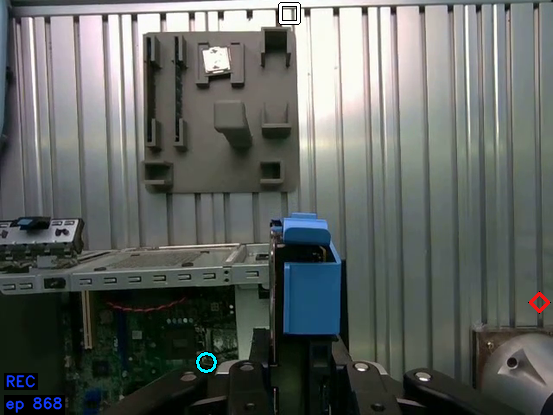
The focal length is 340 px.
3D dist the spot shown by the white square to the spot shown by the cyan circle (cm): 49.0
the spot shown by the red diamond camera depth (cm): 48.2
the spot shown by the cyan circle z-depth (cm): 45.4
